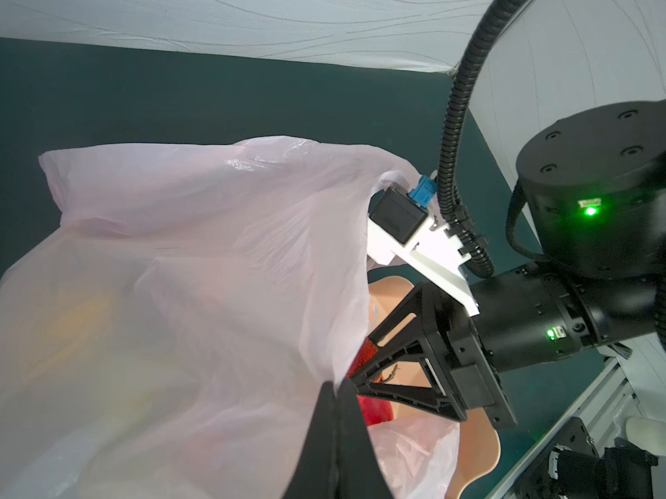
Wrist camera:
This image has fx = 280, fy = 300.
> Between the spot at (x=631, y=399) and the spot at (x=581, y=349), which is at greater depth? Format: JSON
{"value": "spot at (x=631, y=399)"}
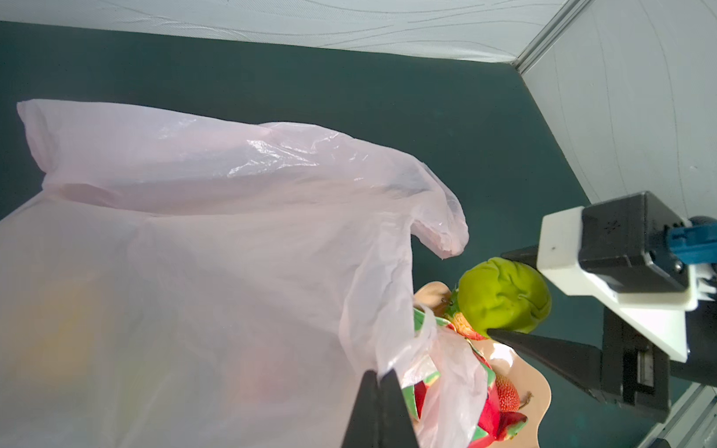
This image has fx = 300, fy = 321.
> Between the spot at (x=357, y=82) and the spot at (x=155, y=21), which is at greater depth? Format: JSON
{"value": "spot at (x=357, y=82)"}
